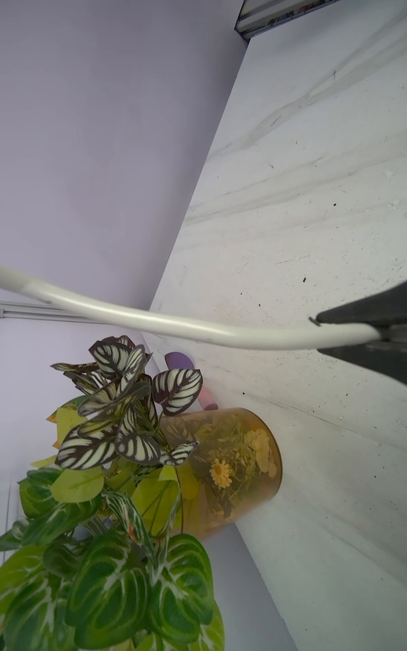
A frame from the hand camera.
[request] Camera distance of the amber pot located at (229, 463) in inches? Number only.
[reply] 11.2
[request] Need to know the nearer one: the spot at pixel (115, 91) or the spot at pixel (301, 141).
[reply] spot at pixel (301, 141)
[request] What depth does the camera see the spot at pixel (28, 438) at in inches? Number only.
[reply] 15.7
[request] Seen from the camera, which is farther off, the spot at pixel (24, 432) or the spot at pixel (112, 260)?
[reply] spot at pixel (112, 260)
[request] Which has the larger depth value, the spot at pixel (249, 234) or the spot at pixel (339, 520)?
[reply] spot at pixel (249, 234)
